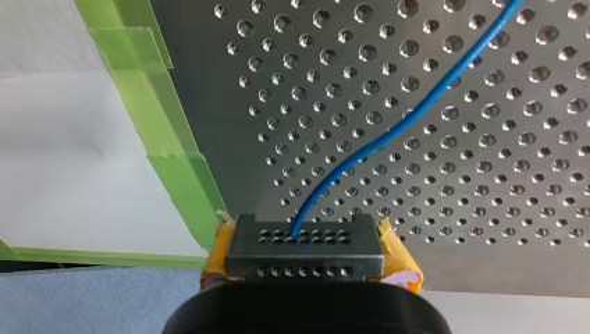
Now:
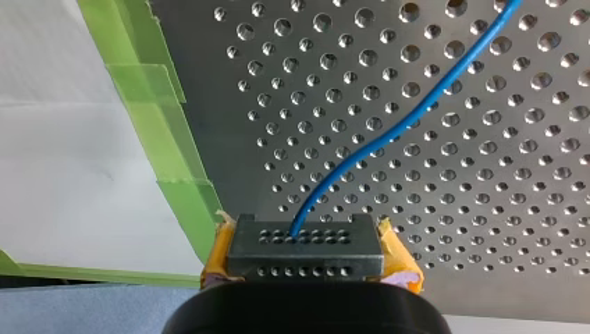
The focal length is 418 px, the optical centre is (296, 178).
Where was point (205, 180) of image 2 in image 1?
[197, 153]
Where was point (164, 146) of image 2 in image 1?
[154, 118]
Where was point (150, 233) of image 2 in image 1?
[144, 212]
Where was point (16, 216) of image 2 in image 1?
[6, 197]
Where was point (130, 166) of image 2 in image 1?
[119, 140]
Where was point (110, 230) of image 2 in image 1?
[102, 210]
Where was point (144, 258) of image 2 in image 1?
[138, 239]
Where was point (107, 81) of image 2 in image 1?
[92, 48]
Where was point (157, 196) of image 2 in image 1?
[149, 173]
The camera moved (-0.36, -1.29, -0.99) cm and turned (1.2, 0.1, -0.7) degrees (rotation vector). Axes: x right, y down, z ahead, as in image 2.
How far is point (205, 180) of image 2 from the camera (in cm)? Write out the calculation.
Same point in image 1: (197, 153)
Lens distortion: small
With the camera's turn undone = (197, 153) rotated by (-1.2, -0.1, 0.7) degrees = (197, 161)
Shift in y = 161 - 180 = -19 px
Pixels from centre = 161 - 178 = -17 px
Depth = (focal length * move down - pixels from centre * move ahead) / shift = (418 * (-1.29) - (-17) * (-0.99)) / (-19) = (-539.22 - 16.83) / (-19) = -556.05 / (-19) = 29.3 cm
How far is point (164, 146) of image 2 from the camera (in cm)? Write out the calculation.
Same point in image 1: (154, 118)
Lens distortion: small
With the camera's turn undone = (154, 118) rotated by (-1.2, -0.1, 0.7) degrees = (154, 125)
Shift in y = 125 - 146 = -21 px
Pixels from centre = 125 - 178 = -53 px
Depth = (focal length * move down - pixels from centre * move ahead) / shift = (418 * (-1.29) - (-53) * (-0.99)) / (-21) = (-539.22 - 52.47) / (-21) = -591.69 / (-21) = 28.2 cm
